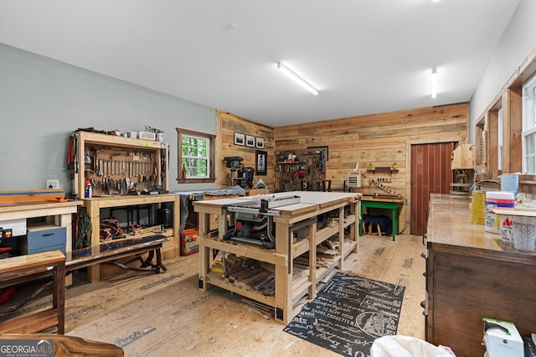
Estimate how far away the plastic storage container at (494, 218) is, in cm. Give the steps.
Endpoints: (499, 191), (499, 233)
Physical span: about 24.3 cm
Apparent span = 233 - 191 = 42 px
Focal length: about 240 px
Distance = focal length * physical span / apparent span = 240 * 24.3 / 42 = 138.9 cm
